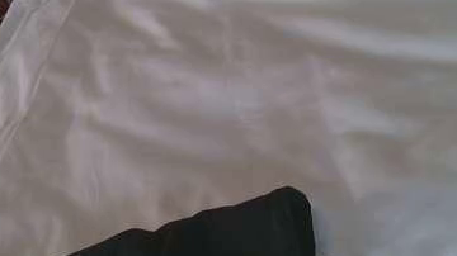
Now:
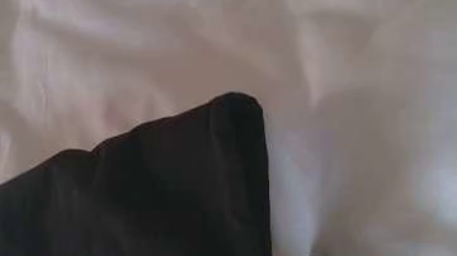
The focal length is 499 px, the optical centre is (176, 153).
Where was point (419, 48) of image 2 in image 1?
[445, 164]
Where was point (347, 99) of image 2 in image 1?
[385, 200]
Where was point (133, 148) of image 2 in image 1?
[200, 228]
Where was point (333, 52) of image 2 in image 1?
[371, 163]
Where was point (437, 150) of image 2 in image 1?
out of view
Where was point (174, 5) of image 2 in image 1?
[226, 119]
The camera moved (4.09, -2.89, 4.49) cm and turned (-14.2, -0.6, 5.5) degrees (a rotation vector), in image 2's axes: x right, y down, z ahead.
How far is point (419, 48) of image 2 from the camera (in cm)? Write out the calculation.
Match in image 1: (445, 164)
Lens distortion: small
Without the rotation = (445, 164) rotated by (14.2, 0.6, -5.5) degrees = (454, 11)
Parallax in y = 11 - 48 = -37 px
Pixels from centre = 11 - 153 = -142 px
Depth = (focal length × move down - pixels from centre × move ahead) / parallax = (499 × (-2.89) - (-142) × 4.49) / (-37) = (-1442.11 - (-637.58)) / (-37) = -804.53 / (-37) = 21.7 cm
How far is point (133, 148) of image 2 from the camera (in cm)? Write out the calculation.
Match in image 1: (200, 228)
Lens distortion: small
Without the rotation = (200, 228) rotated by (14.2, 0.6, -5.5) degrees = (206, 101)
Parallax in x = 206 - 133 = 73 px
Pixels from centre = 206 - 176 = 30 px
Depth = (focal length × move right - pixels from centre × move ahead) / parallax = (499 × 4.09 - 30 × 4.49) / 73 = (2040.91 - 134.7) / 73 = 1906.21 / 73 = 26.1 cm
